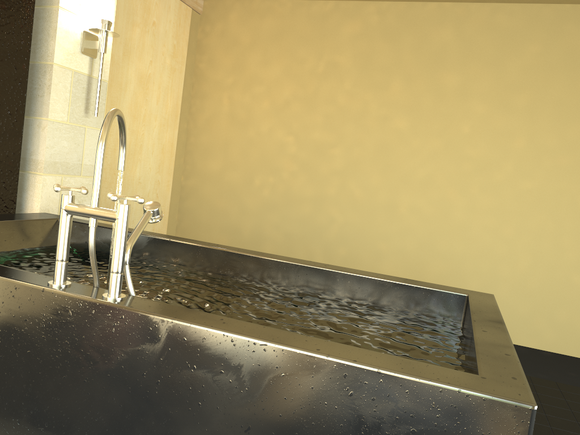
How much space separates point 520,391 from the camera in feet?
3.06

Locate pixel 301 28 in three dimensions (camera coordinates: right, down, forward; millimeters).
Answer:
(104, -1622, 4480)

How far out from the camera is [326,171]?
4.44 m

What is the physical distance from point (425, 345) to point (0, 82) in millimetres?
2348

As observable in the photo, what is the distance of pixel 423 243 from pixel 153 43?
2.79 meters

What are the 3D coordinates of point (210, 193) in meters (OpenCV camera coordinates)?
(-0.75, -0.16, 4.80)

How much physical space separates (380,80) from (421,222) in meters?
1.26

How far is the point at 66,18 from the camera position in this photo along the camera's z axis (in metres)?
2.83

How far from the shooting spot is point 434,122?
414 centimetres

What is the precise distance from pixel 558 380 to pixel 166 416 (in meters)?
3.03

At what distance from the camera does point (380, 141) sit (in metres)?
4.28

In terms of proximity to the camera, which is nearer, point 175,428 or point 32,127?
point 175,428

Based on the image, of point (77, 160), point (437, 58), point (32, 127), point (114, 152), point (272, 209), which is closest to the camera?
point (32, 127)

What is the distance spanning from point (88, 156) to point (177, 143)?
5.31ft

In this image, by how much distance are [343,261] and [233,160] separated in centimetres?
140

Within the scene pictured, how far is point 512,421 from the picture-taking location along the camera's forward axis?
89 cm

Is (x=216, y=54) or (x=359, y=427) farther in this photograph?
(x=216, y=54)

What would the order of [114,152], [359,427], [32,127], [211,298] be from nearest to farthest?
[359,427] → [211,298] → [32,127] → [114,152]

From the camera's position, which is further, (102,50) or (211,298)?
(102,50)

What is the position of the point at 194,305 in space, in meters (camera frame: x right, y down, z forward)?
(-0.31, 0.31, 1.63)

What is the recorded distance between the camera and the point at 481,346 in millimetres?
1191

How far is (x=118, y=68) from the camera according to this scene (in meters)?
3.78

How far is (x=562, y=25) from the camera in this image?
383 centimetres
